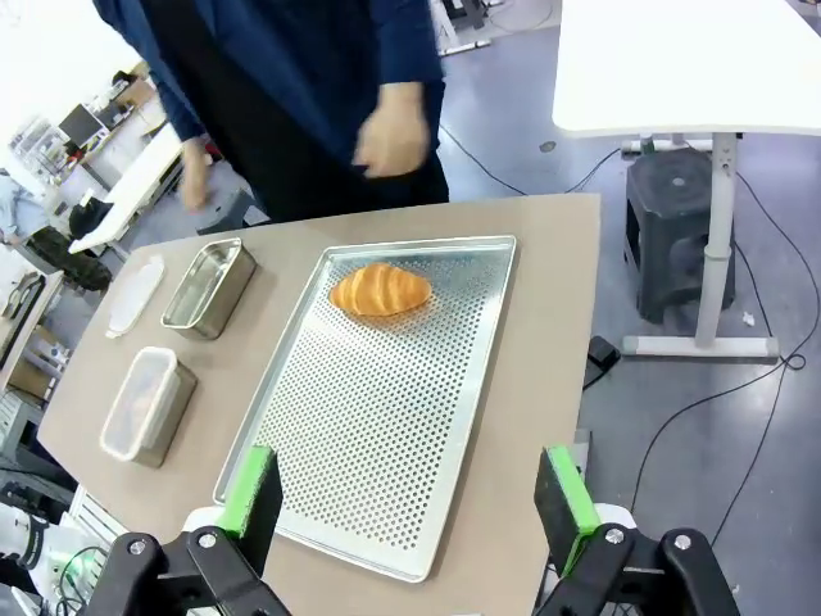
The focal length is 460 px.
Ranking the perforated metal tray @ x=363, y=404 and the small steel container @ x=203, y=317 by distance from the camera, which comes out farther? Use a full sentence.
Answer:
Of the perforated metal tray @ x=363, y=404 and the small steel container @ x=203, y=317, the more remote from the camera is the small steel container.
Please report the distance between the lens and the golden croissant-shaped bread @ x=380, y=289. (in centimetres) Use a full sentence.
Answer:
Relative to the camera, the golden croissant-shaped bread @ x=380, y=289 sits at a depth of 55.7 centimetres.
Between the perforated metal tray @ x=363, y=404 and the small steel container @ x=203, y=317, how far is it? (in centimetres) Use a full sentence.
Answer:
The small steel container @ x=203, y=317 and the perforated metal tray @ x=363, y=404 are 33.1 centimetres apart.
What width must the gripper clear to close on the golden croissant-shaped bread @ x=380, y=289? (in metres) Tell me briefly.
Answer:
The golden croissant-shaped bread @ x=380, y=289 measures 0.064 metres across.
